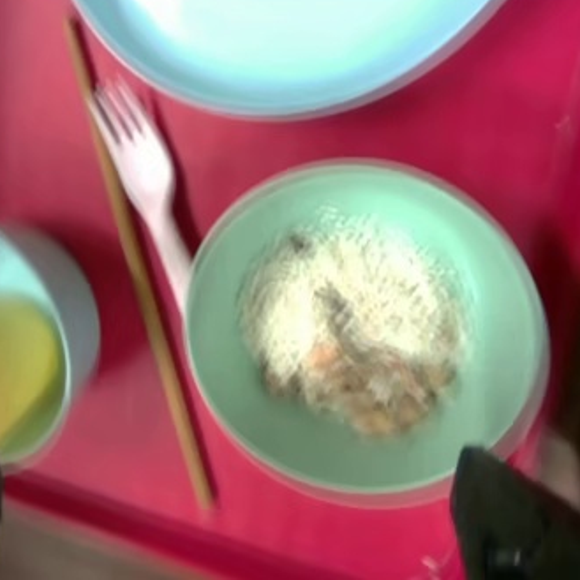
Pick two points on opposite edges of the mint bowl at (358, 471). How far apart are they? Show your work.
Physical size ≈ 12.2 cm
Opposite edges: (185, 333), (545, 333)
Apparent size = 545 − 185 = 360 px
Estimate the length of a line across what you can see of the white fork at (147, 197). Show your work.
Physical size ≈ 2.0 cm
Opposite edges: (132, 204), (173, 186)
Apparent size = √((173 − 132)² + (204 − 186)²) = 45 px
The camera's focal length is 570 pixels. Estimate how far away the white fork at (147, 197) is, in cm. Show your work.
Depth = focal length × physical size ÷ apparent size = 570 × 2.0 ÷ 45 = 25.3 cm
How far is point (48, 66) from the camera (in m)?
0.259
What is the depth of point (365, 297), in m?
0.220
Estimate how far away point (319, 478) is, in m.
0.219
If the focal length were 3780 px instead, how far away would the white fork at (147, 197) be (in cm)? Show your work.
Depth = focal length × physical size ÷ apparent size = 3780 × 2.0 ÷ 45 = 168.0 cm
